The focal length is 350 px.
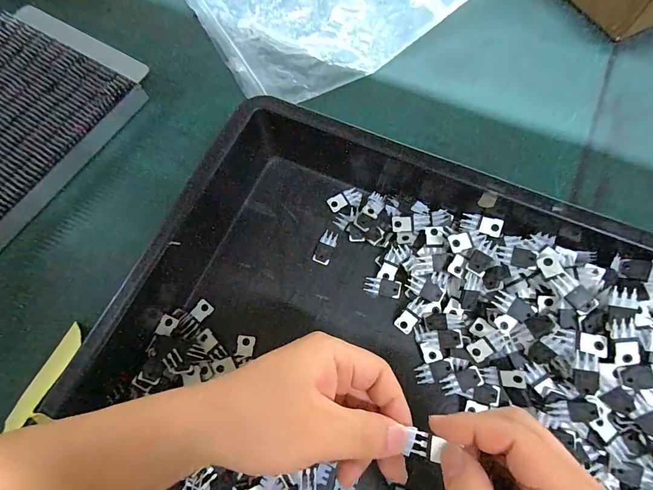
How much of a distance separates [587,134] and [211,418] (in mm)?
458

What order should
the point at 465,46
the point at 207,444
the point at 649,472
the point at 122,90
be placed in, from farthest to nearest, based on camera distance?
the point at 465,46 > the point at 122,90 > the point at 649,472 > the point at 207,444

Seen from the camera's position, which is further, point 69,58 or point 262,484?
point 69,58

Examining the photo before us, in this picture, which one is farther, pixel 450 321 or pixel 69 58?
pixel 69 58

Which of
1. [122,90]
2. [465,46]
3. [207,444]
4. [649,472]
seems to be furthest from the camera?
[465,46]

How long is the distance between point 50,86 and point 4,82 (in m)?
0.052

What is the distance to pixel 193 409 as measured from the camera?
0.187 meters

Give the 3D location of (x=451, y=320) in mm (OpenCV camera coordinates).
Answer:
(108, 66, 306)

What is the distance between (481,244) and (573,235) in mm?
78

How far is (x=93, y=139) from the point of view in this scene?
1.287ft

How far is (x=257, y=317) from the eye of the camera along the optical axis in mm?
326

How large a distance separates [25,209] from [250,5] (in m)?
0.375

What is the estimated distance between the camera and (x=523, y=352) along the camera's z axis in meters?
0.283

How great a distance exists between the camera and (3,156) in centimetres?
37.0

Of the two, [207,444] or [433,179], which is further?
[433,179]

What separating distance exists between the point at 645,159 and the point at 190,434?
1.615 feet

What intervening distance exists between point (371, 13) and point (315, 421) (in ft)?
1.574

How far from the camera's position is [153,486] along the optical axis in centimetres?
18.9

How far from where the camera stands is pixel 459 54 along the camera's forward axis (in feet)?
1.439

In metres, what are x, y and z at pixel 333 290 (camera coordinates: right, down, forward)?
(0.007, 0.043, 0.336)

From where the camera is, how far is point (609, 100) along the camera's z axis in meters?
0.407

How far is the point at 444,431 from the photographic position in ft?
0.637

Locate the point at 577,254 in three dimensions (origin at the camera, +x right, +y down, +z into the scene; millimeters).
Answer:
(212, 8, 298)
